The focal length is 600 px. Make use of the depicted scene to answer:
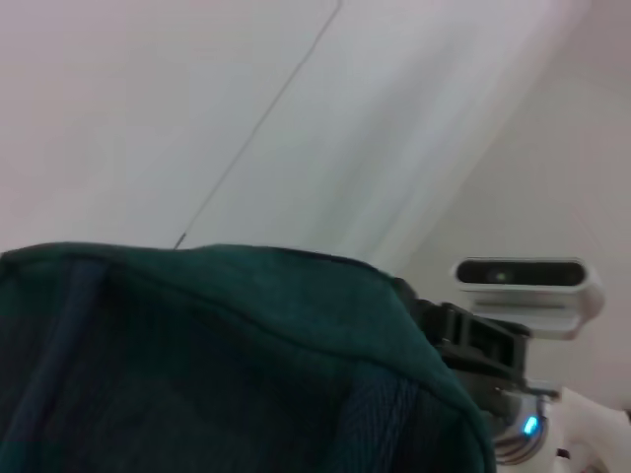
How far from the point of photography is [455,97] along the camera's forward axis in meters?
1.180

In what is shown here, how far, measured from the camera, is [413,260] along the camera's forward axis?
1.765 metres

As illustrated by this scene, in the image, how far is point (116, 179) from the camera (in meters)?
0.536

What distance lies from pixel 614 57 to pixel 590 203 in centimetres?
42.5

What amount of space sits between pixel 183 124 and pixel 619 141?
1510 millimetres

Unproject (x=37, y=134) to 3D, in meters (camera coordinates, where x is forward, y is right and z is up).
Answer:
(0.443, -0.198, 0.077)

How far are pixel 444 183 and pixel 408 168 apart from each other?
35.9 cm

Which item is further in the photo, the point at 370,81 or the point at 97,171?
the point at 370,81

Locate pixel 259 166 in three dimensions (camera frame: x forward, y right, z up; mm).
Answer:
(723, -60, 89)

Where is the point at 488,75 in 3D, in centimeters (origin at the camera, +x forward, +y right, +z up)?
(128.8, 38.1, 35.0)

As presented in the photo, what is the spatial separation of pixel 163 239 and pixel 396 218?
79.9 cm

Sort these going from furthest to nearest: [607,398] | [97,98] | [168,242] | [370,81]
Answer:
[607,398], [370,81], [168,242], [97,98]

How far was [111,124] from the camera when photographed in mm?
495

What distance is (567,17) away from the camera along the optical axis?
1.568 m

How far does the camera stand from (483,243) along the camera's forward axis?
1.737 metres

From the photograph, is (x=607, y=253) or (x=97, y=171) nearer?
(x=97, y=171)

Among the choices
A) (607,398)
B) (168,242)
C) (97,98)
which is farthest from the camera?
(607,398)

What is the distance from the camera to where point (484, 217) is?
1745 mm

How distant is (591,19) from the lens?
1743 mm

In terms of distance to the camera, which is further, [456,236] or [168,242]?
[456,236]

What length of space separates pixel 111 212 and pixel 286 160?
27.0 cm

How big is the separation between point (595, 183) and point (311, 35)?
1.317 meters

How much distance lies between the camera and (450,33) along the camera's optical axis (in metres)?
0.969
